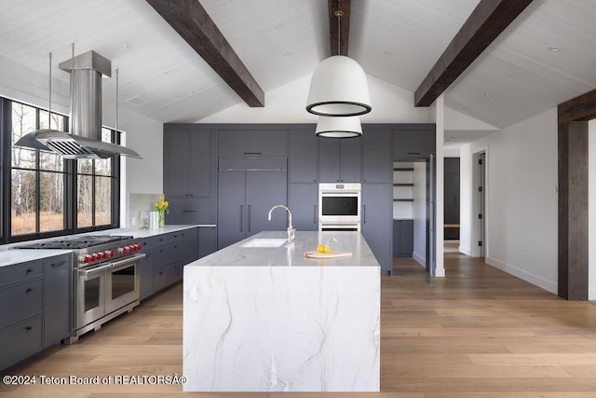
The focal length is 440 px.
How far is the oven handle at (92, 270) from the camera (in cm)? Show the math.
Edges: (78, 274), (111, 266)
Real span ≈ 29.1 cm
Apparent span = √((111 - 78)² + (274 - 266)²) = 34 px
Distance = focal length · real span / apparent span = 440 · 29.1 / 34 = 376.6 cm
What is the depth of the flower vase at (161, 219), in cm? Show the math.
Edges: (161, 211), (162, 227)
Real span ≈ 24.8 cm
Apparent span = √((162 - 161)² + (227 - 211)²) = 16 px
Distance = focal length · real span / apparent span = 440 · 24.8 / 16 = 682.0 cm
